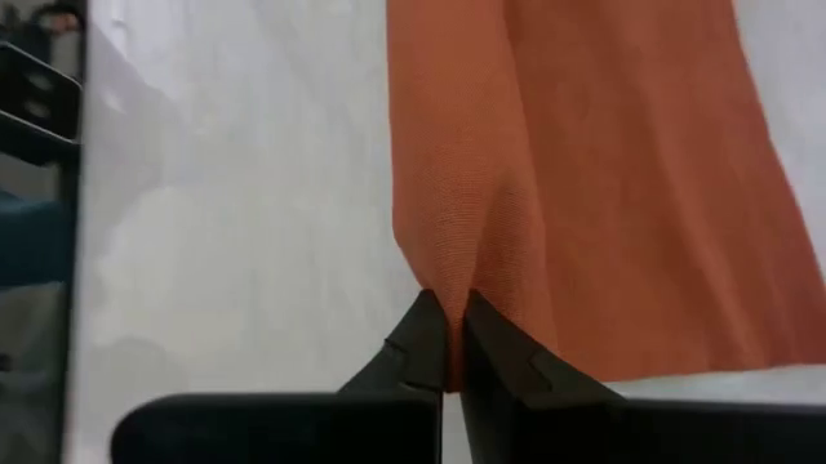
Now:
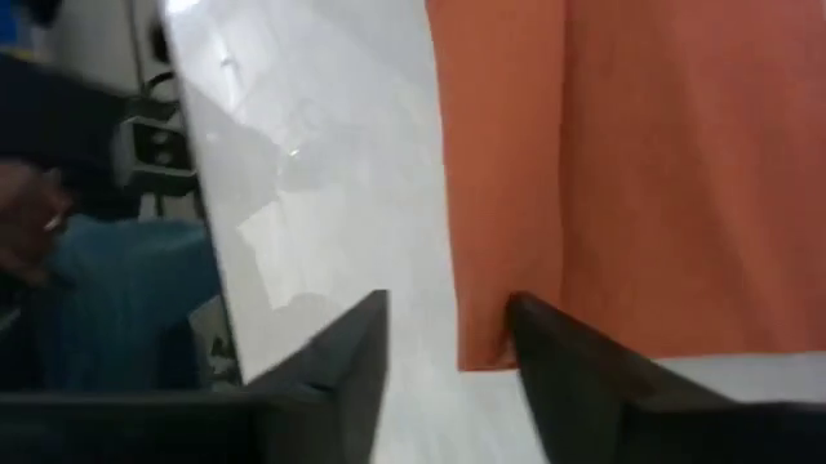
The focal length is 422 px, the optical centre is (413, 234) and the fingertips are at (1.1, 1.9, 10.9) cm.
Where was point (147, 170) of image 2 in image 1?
[6, 115]
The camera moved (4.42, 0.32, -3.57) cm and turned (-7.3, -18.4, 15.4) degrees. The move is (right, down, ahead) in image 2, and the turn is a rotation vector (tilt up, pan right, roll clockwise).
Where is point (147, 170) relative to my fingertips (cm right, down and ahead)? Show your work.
Same point in image 1: (6, 115)
Lens distortion: small
With the camera's turn undone = (6, 115) rotated by (7.3, 18.4, -15.4) degrees = (185, 164)
Disparity in x = 185 − 147 = 38 px
Pixels from centre = 185 − 413 = -228 px
Depth = (focal length × move right − pixels from centre × move ahead) ÷ disparity = (422 × 4.42 − (-228) × (-3.57)) ÷ 38 = (1865.24 − 813.96) ÷ 38 = 1051.28 ÷ 38 = 27.7 cm
Right of the camera ≈ -17.7 cm
Down from the camera ≈ -4.3 cm
Offset = (right, down, depth) − fingertips = (-17.7, -4.3, 27.7) − (1.1, 1.9, 10.9) = (-18.8, -6.2, 16.8) cm
Between the fingers? no
